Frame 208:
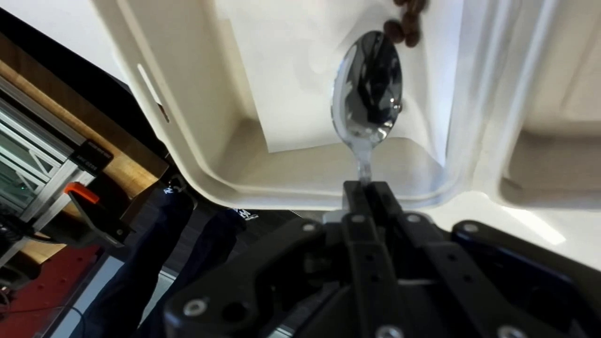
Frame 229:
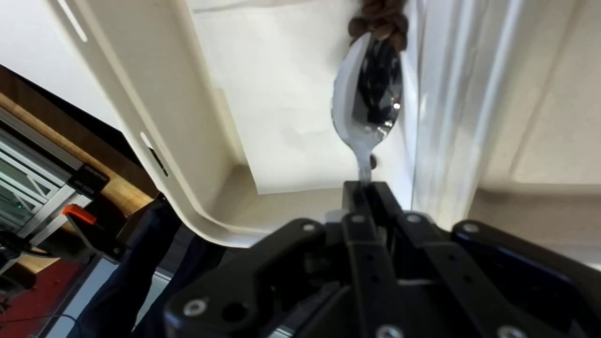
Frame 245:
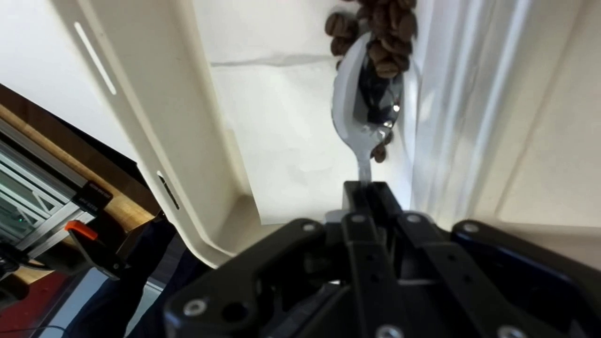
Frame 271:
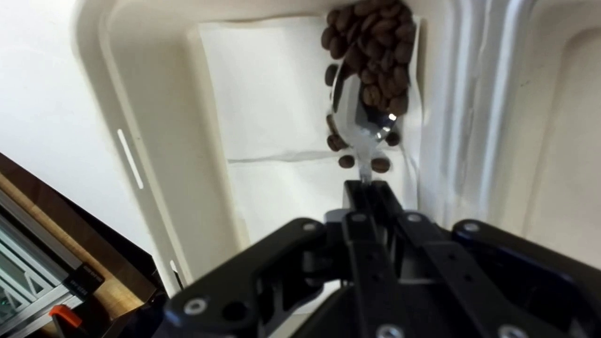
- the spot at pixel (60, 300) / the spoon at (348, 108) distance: 50 cm
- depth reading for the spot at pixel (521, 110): 16 cm
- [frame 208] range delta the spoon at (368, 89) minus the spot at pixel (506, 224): -9 cm
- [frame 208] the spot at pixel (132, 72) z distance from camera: 17 cm
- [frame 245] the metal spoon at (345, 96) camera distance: 16 cm
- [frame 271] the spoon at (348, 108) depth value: 16 cm
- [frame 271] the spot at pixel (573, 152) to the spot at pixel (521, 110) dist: 4 cm
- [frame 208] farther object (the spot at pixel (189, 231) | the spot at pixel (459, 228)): the spot at pixel (189, 231)
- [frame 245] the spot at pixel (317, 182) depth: 23 cm
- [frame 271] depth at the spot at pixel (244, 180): 22 cm
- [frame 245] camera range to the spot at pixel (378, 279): 9 cm
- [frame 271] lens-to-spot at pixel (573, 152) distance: 16 cm
